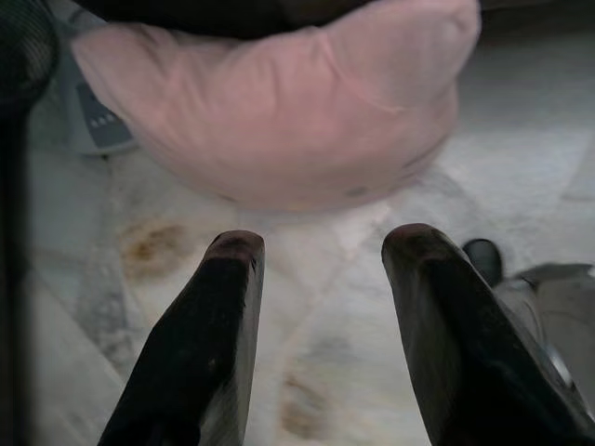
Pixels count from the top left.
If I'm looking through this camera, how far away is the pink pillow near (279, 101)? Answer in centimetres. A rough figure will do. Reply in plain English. The distance between the lens and the pink pillow near (279, 101) is 35 cm.
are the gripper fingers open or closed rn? open
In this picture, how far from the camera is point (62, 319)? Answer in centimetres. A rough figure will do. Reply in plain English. From the lens, point (62, 319) is about 80 cm away.
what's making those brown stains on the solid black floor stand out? floor isn't black, it's pale and marbled
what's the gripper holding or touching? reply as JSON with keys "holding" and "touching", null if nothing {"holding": null, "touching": null}
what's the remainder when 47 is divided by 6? The remainder is 5, since 6 times 7 is 42.
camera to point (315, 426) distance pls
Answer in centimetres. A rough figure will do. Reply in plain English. Point (315, 426) lies at roughly 67 cm from the camera.
